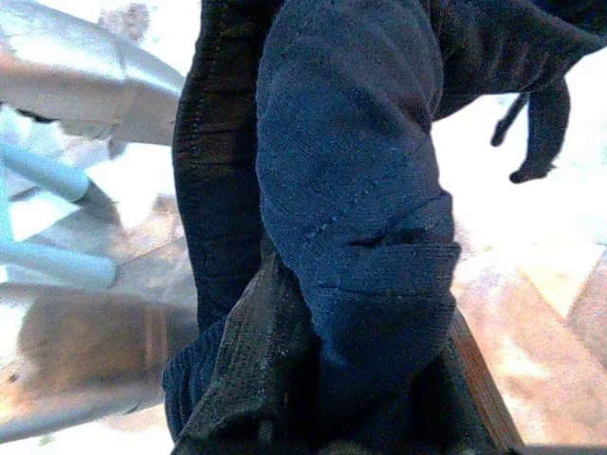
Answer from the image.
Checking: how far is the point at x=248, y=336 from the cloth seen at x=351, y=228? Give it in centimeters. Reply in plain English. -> The vector from the point at x=248, y=336 to the cloth seen at x=351, y=228 has a length of 2.4 centimeters.
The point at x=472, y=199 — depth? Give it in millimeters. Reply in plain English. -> The point at x=472, y=199 is at a depth of 781 millimeters.
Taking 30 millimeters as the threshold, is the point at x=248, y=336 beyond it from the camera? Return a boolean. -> true
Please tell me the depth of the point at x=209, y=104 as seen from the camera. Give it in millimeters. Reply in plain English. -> From where the picture was taken, the point at x=209, y=104 is about 115 millimeters away.
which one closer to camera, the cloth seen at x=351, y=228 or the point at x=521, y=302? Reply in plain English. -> Of the cloth seen at x=351, y=228 and the point at x=521, y=302, the camera is closer to the cloth seen at x=351, y=228.
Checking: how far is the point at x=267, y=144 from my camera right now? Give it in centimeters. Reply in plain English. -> The estimated depth of the point at x=267, y=144 from the camera is 6.9 centimeters.
